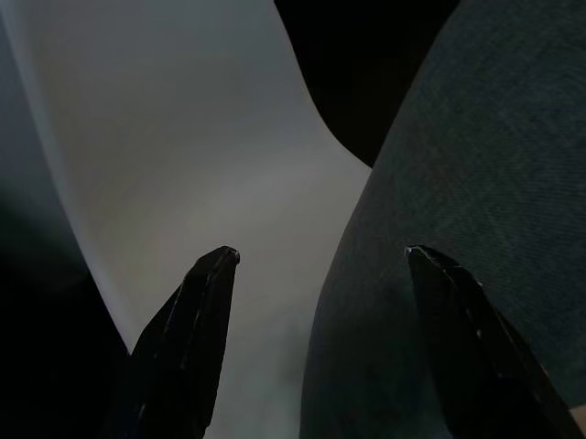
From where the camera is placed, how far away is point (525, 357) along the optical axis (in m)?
0.073

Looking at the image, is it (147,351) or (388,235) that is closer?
(147,351)

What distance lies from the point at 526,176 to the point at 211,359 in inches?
4.50

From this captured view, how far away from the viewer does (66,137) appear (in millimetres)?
386

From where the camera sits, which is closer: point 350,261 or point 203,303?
point 203,303

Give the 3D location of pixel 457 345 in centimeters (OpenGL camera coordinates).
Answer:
(3.6, -2.8, -8.3)

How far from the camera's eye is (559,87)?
11.7 centimetres

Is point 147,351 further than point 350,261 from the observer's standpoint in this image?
No

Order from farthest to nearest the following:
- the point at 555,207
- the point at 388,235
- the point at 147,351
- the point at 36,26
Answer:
the point at 36,26
the point at 388,235
the point at 555,207
the point at 147,351

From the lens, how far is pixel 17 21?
1.085 feet

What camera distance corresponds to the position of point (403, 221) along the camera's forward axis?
16.1 cm

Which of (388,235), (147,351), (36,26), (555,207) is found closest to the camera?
(147,351)

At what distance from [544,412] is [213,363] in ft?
0.219

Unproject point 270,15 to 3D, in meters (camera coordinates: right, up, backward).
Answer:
(-0.033, 0.262, -0.477)

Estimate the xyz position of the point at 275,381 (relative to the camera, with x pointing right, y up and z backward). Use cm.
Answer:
(-2.3, -17.9, -40.8)

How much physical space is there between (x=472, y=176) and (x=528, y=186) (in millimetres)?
20

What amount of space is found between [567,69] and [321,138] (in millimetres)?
500

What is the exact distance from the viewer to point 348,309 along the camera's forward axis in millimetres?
187

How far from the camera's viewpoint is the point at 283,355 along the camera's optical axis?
43.0cm

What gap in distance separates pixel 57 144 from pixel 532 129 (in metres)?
0.418

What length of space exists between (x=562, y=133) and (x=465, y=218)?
0.129 feet

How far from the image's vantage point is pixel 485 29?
0.138 metres

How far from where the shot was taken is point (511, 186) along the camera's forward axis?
0.128 meters
